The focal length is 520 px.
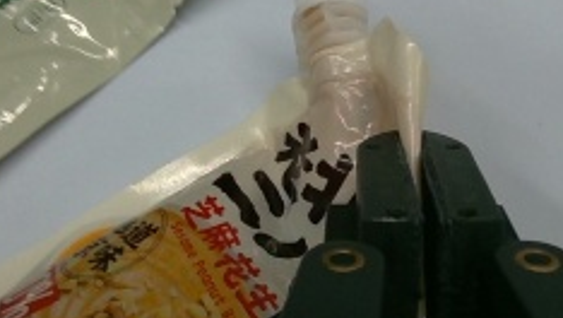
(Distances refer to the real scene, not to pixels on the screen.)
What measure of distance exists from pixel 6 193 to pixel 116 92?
0.041m

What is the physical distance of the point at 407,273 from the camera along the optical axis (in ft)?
0.249

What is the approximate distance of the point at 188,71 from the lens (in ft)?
0.562

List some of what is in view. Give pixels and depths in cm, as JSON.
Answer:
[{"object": "spouted sauce pouch", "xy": [167, 261], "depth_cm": 13.5}]

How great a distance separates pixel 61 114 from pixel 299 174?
0.257 feet

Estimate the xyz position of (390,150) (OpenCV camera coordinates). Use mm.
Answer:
(20, -2, 95)

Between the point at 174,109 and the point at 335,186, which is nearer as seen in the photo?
the point at 335,186

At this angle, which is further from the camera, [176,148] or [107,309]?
[176,148]

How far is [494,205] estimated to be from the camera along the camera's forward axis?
7.4 centimetres

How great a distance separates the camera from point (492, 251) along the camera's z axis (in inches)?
2.77

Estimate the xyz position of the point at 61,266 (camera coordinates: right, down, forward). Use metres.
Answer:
(-0.053, 0.026, 0.137)

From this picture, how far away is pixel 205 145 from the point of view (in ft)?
0.517

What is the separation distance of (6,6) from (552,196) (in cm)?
18.2

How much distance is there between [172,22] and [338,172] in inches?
3.55

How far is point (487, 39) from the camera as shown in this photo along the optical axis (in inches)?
6.78

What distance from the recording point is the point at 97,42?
17.7 centimetres

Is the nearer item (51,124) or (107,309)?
(107,309)

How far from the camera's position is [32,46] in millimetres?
174
